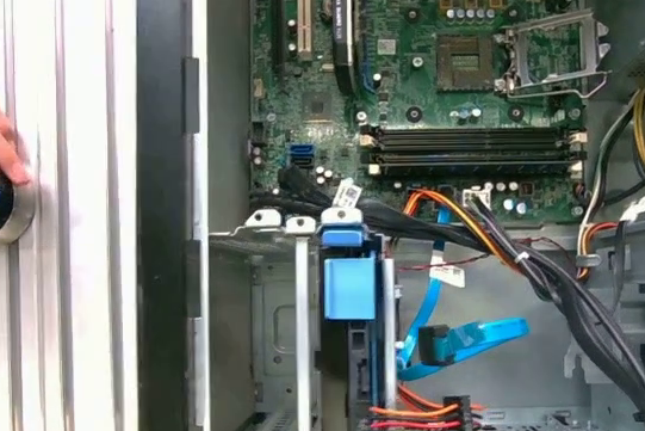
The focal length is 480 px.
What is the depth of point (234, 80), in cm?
30.9
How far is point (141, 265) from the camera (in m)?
0.188
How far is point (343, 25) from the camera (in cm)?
27.7
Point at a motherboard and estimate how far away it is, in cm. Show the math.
Position in the image: (382, 82)
Endpoints: (252, 102), (582, 102)
Span in pixels = 582 - 252 = 330 px
Physical span ≈ 24.2 cm
Depth = focal length * physical span / span in pixels = 480 * 24.2 / 330 = 35.2 cm
